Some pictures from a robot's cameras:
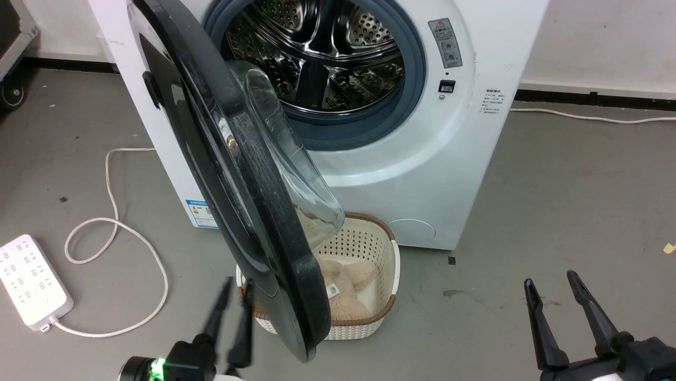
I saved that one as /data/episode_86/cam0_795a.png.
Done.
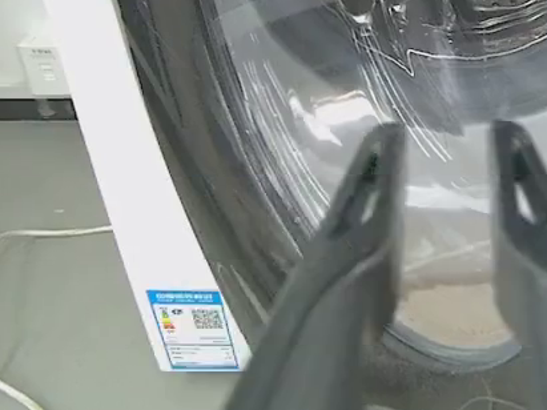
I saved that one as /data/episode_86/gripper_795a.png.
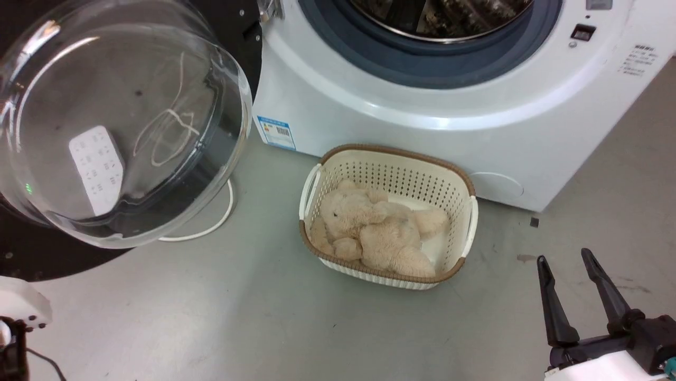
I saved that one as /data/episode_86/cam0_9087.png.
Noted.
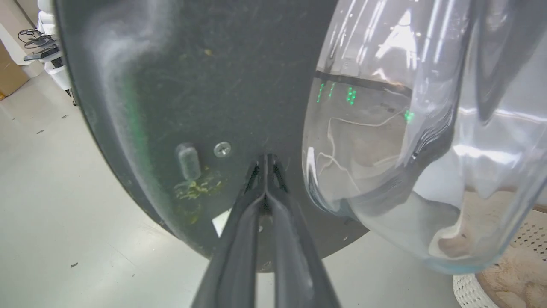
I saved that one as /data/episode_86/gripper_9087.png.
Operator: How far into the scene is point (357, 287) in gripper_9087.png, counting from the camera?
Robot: approximately 48.1 cm
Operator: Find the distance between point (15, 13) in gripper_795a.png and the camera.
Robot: approximately 120.0 cm
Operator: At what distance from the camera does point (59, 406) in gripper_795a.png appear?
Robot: approximately 77.8 cm
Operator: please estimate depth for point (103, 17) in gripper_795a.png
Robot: approximately 49.9 cm
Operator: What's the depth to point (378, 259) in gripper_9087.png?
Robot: approximately 51.1 cm
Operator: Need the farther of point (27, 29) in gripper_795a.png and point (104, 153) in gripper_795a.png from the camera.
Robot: point (27, 29) in gripper_795a.png
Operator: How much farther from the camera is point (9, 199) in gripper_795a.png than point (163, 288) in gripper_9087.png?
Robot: 58.5 cm
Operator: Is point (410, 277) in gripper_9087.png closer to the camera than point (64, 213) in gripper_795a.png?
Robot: yes
